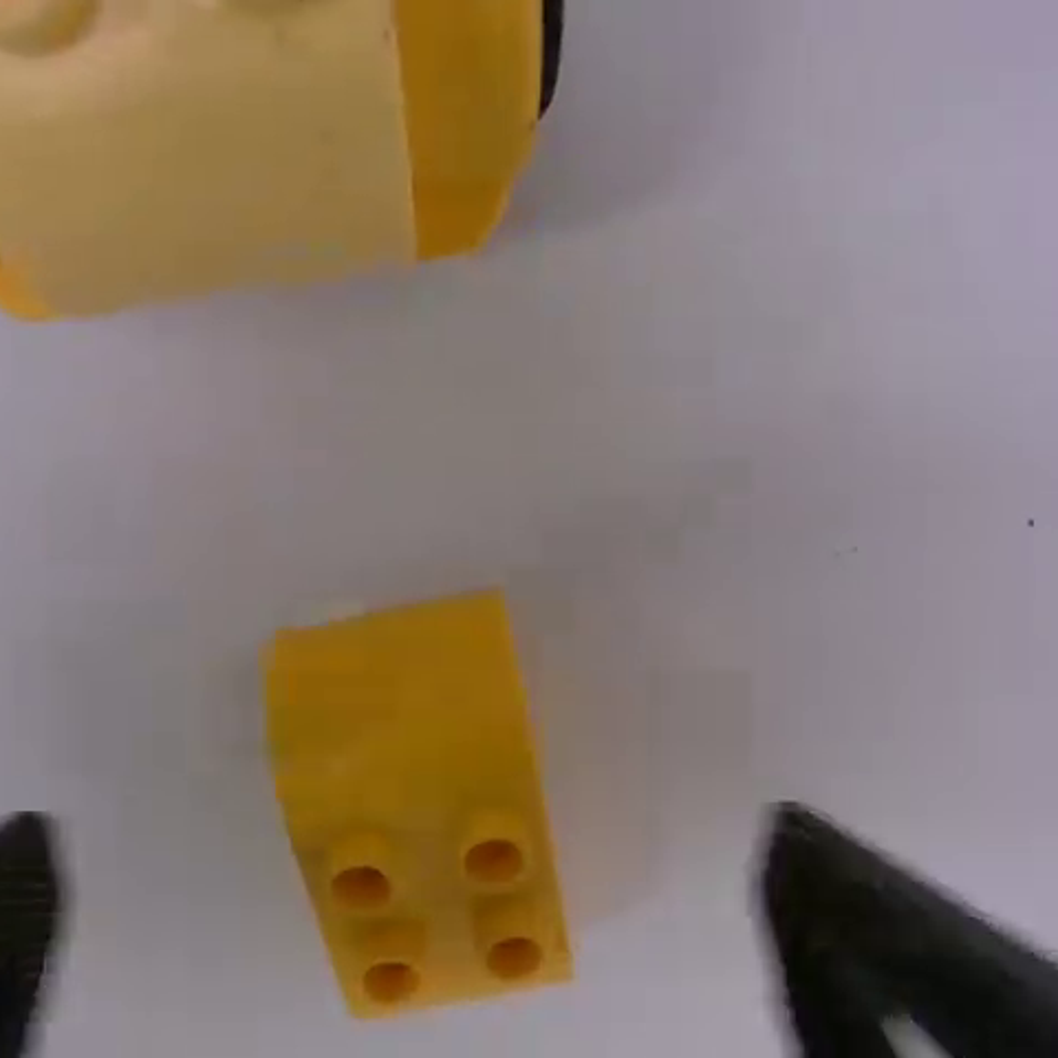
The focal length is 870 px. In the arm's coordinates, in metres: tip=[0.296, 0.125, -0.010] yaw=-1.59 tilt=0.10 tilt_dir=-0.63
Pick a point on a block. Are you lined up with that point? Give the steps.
Block: at (406, 776)
Spot straight below the gripper: (405, 831)
Offset right in the picture ≈ 0.001 m
Offset up in the picture ≈ 0.006 m
Picture right, in the arm's axes = (cos(yaw), sin(yaw)) = (cos(-1.59), sin(-1.59)) = (-0.019, -1.000)
Picture up, in the arm's axes = (-sin(yaw), cos(yaw)) = (1.000, -0.019)
Move = offset right × picture right + offset up × picture up = 0.001 × (-0.019, -1.000) + 0.006 × (1.000, -0.019) = (0.006, -0.001) m
Target = tip + move = (0.296, 0.125) + (0.006, -0.001) = (0.302, 0.124) m
Length of the move = √(0.006² + (-0.001)²) = 0.006 m
Lined up (within 0.02 m)? 0.006 < 0.02, so yes
